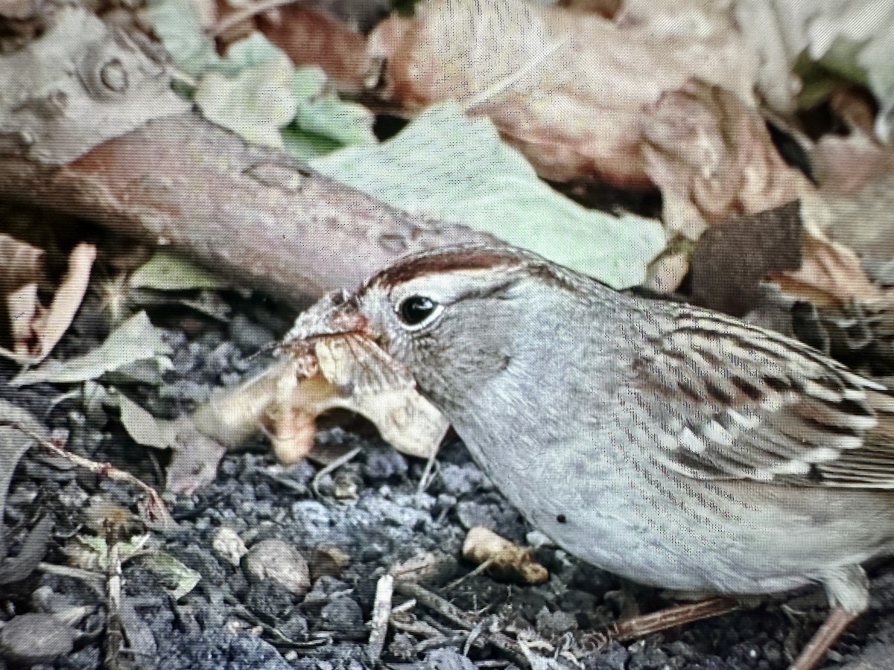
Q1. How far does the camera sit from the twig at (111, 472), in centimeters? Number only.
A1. 24.3

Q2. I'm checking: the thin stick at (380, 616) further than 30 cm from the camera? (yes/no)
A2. no

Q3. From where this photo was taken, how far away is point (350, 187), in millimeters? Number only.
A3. 254

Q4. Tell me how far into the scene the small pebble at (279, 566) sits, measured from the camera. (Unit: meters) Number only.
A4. 0.242

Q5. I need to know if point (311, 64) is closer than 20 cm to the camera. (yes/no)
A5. no

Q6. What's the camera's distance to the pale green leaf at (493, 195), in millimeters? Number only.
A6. 256

